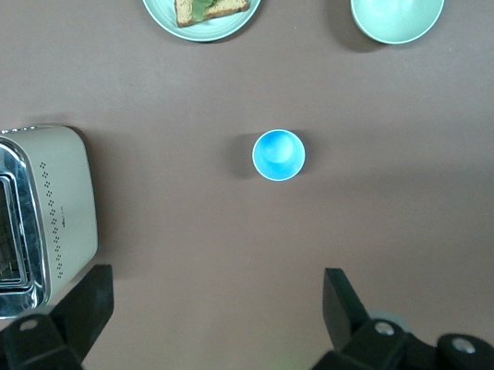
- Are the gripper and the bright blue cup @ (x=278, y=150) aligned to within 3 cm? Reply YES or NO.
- NO.
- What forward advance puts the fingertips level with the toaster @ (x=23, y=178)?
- Approx. 28.7 cm.
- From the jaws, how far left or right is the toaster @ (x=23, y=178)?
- Left 26.6 cm.
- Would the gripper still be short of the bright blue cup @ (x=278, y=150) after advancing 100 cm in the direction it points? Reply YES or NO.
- NO.
